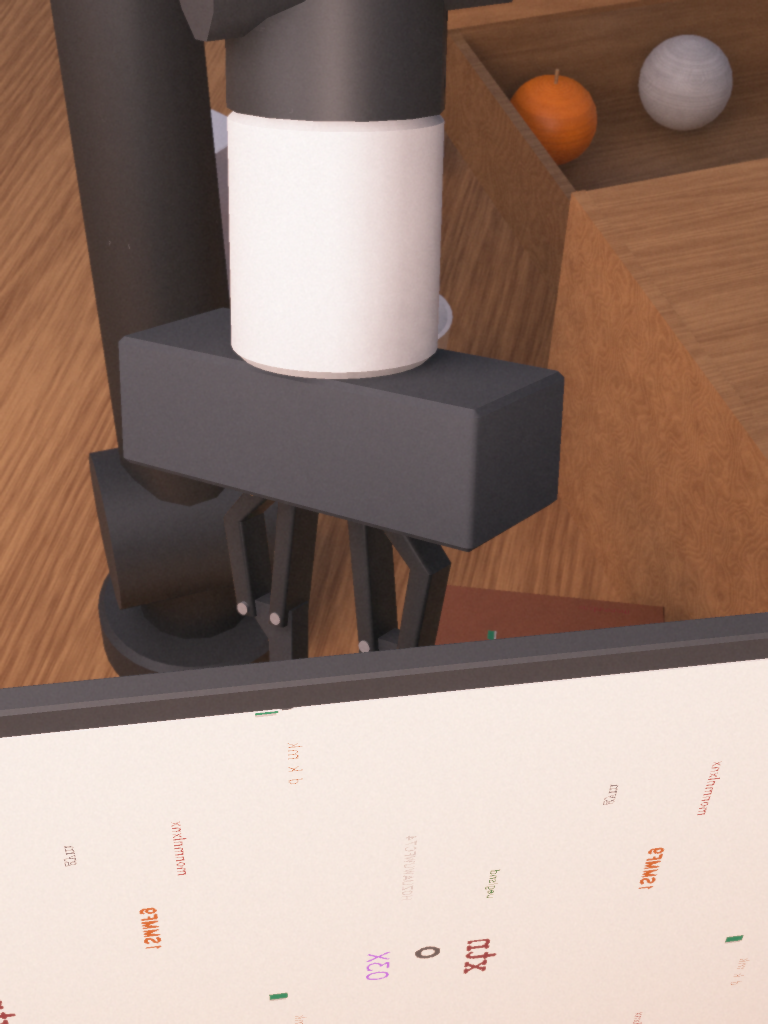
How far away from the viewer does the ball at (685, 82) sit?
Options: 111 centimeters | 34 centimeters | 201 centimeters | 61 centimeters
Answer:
111 centimeters
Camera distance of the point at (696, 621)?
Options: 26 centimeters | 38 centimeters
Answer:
38 centimeters
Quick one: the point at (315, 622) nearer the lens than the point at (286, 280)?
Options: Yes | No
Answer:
No
